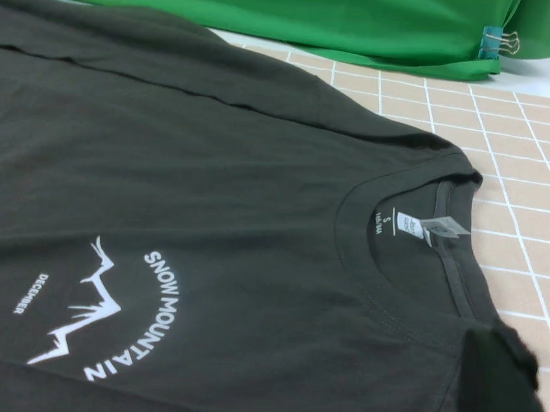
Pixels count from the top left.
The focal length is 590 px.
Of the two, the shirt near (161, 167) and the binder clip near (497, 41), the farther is the binder clip.
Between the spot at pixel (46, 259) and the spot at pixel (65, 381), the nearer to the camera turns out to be the spot at pixel (65, 381).
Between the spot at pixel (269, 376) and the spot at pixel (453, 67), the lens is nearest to the spot at pixel (269, 376).
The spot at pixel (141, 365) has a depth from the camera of 29 centimeters.
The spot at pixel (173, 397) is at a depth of 28 centimeters.
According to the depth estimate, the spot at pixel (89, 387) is 28 centimeters from the camera.
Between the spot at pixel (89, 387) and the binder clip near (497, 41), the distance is 51 centimeters.
